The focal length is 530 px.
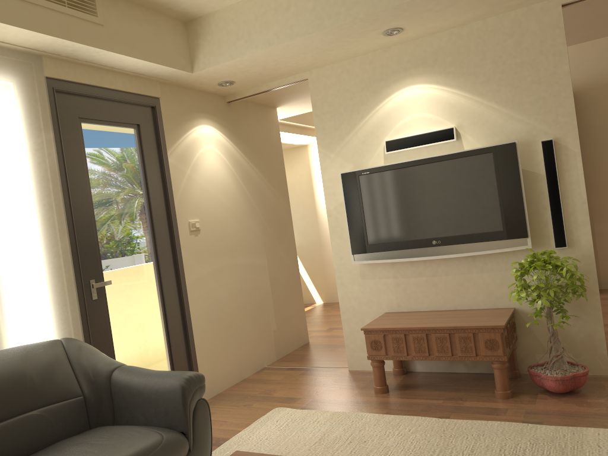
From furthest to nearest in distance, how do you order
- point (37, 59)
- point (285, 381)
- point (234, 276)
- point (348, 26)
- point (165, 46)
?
1. point (234, 276)
2. point (285, 381)
3. point (165, 46)
4. point (348, 26)
5. point (37, 59)

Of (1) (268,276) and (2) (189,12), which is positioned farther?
(1) (268,276)

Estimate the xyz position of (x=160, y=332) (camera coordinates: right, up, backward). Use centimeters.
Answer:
(-109, -79, -400)

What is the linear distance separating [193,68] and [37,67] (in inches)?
47.0

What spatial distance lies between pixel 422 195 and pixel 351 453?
1.95 metres

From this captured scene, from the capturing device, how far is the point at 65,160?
341 cm

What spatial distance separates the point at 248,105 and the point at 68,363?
324 centimetres

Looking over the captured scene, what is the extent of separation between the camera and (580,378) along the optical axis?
3.33 m

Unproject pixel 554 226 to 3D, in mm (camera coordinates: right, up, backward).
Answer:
(1742, 10, -3657)

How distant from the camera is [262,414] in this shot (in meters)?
3.79

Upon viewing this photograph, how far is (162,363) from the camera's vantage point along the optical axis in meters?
3.99

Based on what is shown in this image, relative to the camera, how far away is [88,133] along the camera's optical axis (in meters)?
3.63

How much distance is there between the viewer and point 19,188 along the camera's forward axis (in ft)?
10.1

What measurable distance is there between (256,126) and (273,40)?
66.0 inches

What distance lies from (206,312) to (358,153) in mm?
1825

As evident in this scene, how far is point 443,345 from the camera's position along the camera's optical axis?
11.8 feet

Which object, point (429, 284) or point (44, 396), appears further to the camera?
point (429, 284)

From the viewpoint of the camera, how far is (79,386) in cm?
280

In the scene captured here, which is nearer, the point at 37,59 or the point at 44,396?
the point at 44,396

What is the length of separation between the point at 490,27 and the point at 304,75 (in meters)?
1.54

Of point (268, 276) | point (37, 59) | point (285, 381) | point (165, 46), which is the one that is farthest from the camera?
point (268, 276)

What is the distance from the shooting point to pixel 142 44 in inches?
145

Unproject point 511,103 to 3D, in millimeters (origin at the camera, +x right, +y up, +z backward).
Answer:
(1483, 889, -3763)
